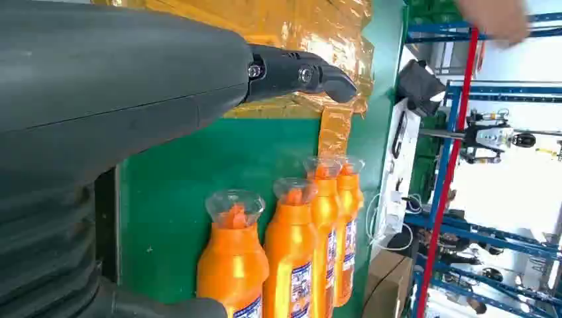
Based on this photo, what's the distance between the spot at column 346, row 285 and the spot at column 233, row 302? Answer in mm. No need to be exact. Digits only. 332
How much distance lies between the spot at column 112, row 253 and the spot at column 493, row 133, point to point? Answer in mm. No need to be exact. Digits only. 4240
the camera and the spot at column 493, row 133 more than 1600 mm apart? Yes
Can you tell how far the spot at column 112, row 253 is from the camera? Answer in mm. No need to be exact. Digits only. 221
I'd like to know how much farther the spot at column 233, row 302 is than the spot at column 156, row 156 from where the camera is. Answer in mm. No need to be exact. Digits only. 47
The spot at column 346, row 285 — depth? Answer in mm. No need to be exact. Digits only. 554
depth from camera for the spot at column 131, row 165
Answer in mm. No need to be exact. Digits only. 223
Find the real distance, not the image one, between the spot at column 156, row 156 and the spot at column 328, row 280. Answer in mm. No need to be exact. Digits only. 358
